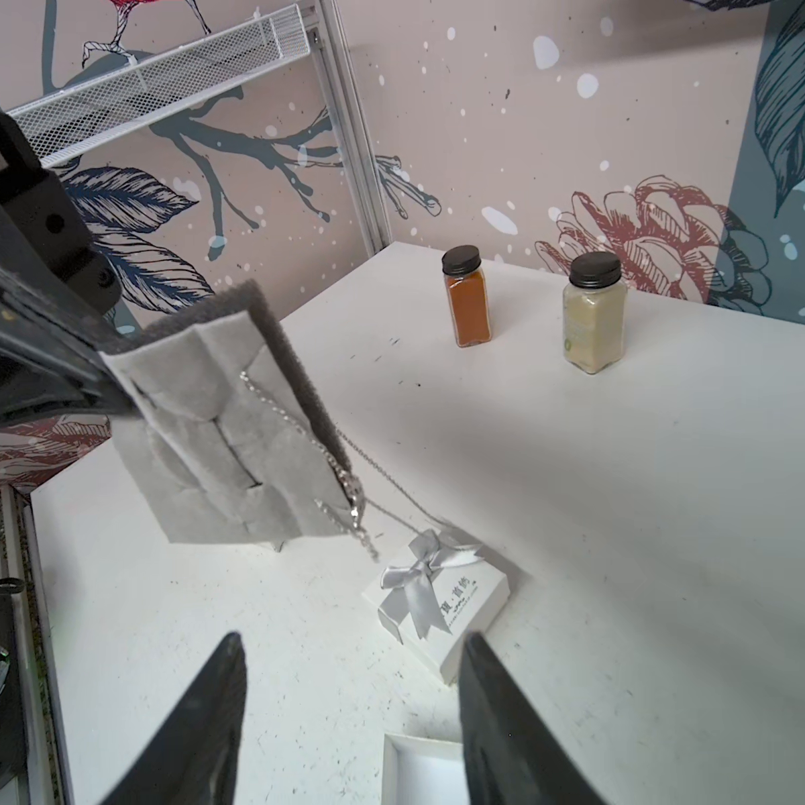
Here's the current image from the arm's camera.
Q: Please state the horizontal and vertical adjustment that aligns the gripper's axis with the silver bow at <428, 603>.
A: right 51 mm, down 169 mm
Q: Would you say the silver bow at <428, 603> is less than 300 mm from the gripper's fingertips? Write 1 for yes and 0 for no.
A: 1
